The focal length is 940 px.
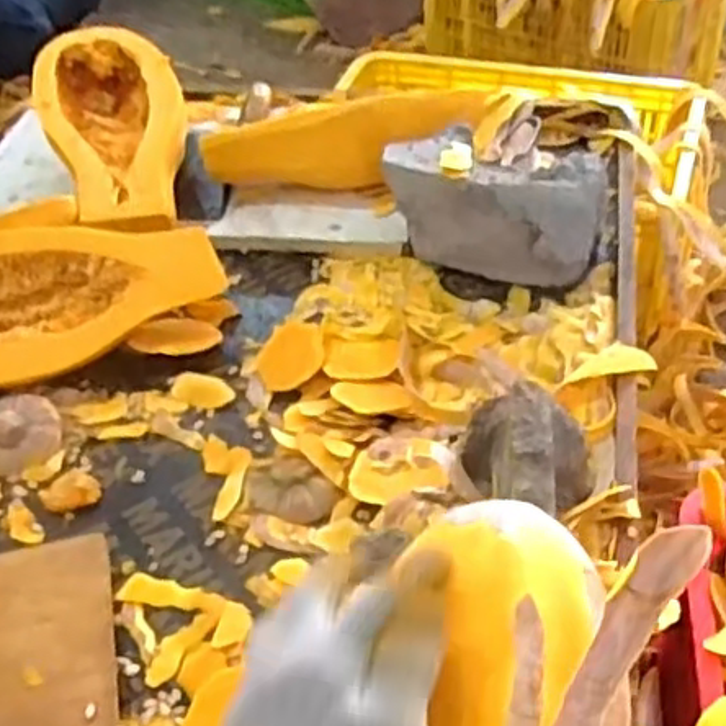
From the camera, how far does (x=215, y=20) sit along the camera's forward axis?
2413mm

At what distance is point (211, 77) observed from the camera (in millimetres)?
2211

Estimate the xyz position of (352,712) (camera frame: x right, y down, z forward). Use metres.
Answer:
(-0.005, 0.149, 0.386)

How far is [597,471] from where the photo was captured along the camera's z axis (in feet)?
2.688

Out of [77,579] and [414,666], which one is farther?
[77,579]

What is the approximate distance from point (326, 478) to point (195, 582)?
0.470 feet

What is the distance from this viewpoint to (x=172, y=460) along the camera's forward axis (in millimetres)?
893

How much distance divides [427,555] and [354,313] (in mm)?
586

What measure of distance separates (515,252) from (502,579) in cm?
60.5

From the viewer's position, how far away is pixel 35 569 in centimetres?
77.1

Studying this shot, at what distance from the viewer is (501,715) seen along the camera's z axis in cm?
41.8

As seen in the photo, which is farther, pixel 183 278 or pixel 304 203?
pixel 304 203

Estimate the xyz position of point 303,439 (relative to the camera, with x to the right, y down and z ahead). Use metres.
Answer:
(-0.051, 0.072, 0.856)

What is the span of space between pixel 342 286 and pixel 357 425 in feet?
0.743

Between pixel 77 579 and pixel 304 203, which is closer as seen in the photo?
pixel 77 579

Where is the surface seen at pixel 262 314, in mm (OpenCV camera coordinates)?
(-104, -45, 1057)

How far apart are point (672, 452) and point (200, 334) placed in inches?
23.70

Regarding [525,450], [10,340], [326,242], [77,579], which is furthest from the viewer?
[326,242]

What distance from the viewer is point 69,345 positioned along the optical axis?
3.182ft

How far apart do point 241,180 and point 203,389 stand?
31.7cm

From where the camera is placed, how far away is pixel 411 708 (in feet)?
1.276

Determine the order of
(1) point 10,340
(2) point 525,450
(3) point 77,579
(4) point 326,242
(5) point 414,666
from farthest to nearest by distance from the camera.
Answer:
(4) point 326,242
(1) point 10,340
(3) point 77,579
(2) point 525,450
(5) point 414,666

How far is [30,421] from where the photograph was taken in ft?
2.972
